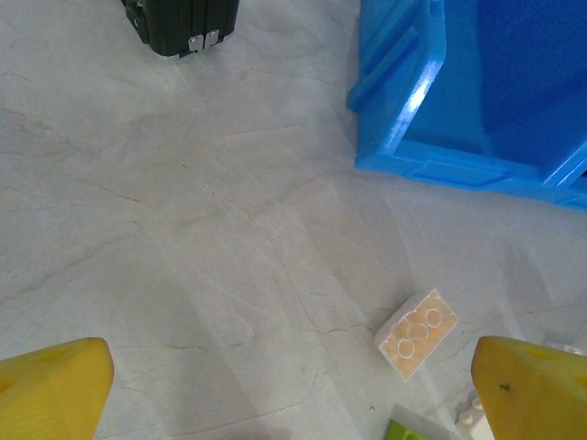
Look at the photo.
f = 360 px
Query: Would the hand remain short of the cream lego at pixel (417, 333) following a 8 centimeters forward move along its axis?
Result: Yes.
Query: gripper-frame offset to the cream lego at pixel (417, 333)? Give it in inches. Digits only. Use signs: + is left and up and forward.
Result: [-3.7, -4.5, 5.1]
